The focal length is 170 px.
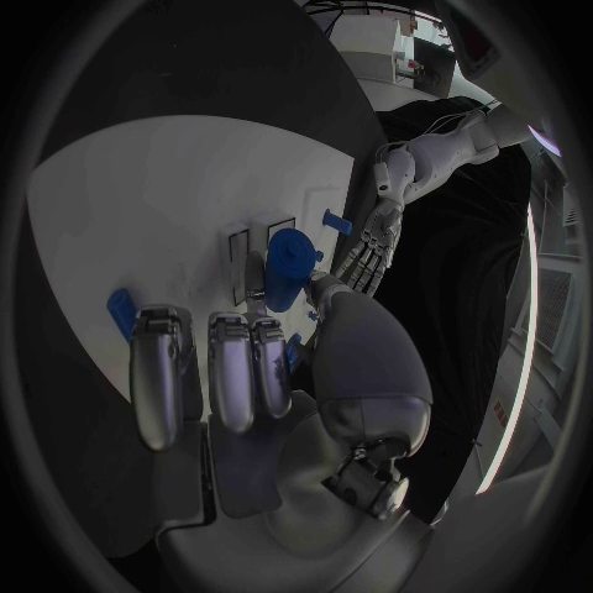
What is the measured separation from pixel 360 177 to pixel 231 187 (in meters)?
0.346

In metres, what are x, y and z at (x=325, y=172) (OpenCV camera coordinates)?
(0.046, -0.138, 0.205)

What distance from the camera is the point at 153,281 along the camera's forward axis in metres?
0.084

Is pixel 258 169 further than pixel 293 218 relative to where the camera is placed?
No

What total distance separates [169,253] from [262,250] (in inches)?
2.96

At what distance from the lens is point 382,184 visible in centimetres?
31.1

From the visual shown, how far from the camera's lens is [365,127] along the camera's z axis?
26.2 centimetres

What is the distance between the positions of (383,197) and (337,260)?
172 millimetres

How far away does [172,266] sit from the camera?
0.093 m

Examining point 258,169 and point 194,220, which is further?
point 258,169

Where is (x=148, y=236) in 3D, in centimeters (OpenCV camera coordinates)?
(-8.3, -2.8, 7.3)

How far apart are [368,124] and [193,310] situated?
1.408 feet

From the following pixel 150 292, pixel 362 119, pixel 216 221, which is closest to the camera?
pixel 150 292

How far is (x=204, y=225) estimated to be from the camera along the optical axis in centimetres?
10.3

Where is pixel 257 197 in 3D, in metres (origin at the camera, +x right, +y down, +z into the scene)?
(-0.030, -0.068, 0.132)

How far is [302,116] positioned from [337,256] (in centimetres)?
29.4

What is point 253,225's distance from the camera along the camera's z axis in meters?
0.131

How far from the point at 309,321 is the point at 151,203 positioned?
0.371 m

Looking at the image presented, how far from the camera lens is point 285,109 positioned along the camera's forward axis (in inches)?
4.49

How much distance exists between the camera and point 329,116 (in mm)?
162

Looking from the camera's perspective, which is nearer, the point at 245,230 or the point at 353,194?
the point at 245,230

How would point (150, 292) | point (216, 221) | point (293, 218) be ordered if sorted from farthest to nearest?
point (293, 218), point (216, 221), point (150, 292)

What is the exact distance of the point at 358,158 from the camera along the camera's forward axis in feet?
0.961
